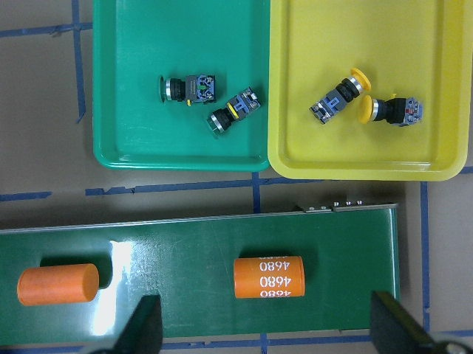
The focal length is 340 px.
With pixel x increasing to the right, is the image centre's x minus the yellow tray at (x=411, y=46)'s x-coordinate positive or negative?
negative
Which way, left or right, should you tell someone standing behind the camera and facing the same way to turn so the plain orange cylinder at (x=58, y=284) is straight ahead?
left
Which way should the yellow tray at (x=411, y=46) slide to reach the farther side edge of the photo, right or left?
left
